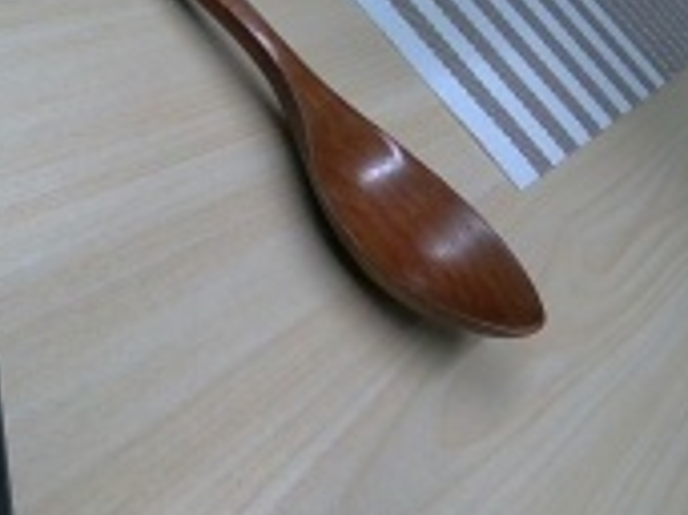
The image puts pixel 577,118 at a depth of 0.303 metres.
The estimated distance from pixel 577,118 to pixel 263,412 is 0.189 metres.
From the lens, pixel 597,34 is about 0.356 metres away.
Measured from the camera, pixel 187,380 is 0.152 metres away.
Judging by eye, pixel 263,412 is 0.157 metres from the camera.
